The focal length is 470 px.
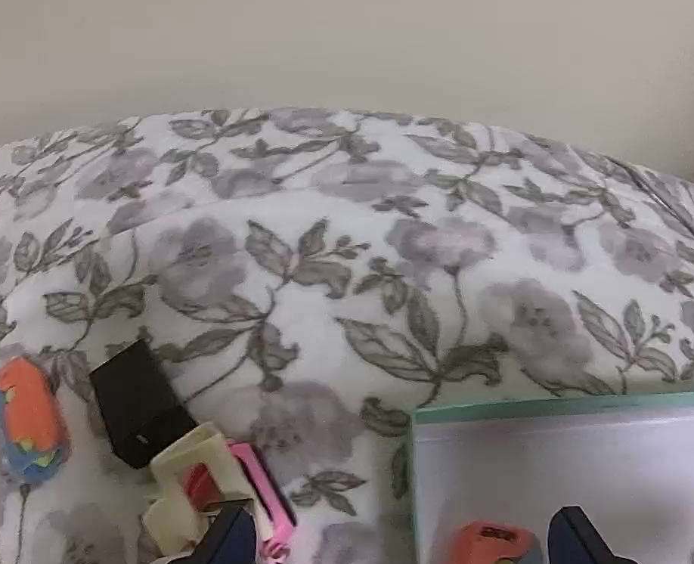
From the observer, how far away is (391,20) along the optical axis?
0.346 m

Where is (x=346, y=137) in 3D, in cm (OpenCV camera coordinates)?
(-0.2, -11.9, 36.9)

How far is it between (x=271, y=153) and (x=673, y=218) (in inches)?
13.41

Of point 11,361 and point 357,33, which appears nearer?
point 11,361

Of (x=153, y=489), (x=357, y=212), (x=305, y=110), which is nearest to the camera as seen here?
(x=153, y=489)

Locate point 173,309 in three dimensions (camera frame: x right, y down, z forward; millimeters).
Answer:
(-104, 13, 267)

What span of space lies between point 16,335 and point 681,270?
19.01 inches

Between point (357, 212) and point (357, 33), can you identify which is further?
point (357, 33)

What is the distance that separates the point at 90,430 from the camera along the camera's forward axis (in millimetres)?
221

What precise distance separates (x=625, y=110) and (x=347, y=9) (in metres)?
0.262

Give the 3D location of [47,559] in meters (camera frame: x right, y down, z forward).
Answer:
(-0.165, 0.131, 0.174)

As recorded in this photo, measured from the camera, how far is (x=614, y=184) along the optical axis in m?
0.351

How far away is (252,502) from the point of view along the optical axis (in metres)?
0.169

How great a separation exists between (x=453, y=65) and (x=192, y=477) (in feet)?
1.199

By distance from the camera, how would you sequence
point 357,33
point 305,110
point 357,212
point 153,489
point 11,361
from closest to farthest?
point 153,489, point 11,361, point 357,212, point 357,33, point 305,110

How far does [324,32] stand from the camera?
14.13 inches

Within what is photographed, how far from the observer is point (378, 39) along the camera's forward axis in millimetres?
360

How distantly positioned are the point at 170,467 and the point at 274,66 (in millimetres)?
346

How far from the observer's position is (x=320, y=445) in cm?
21.6

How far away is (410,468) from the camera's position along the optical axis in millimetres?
181

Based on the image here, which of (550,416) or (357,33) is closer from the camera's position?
(550,416)

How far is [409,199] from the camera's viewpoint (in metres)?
0.322

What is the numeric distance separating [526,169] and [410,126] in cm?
10.2
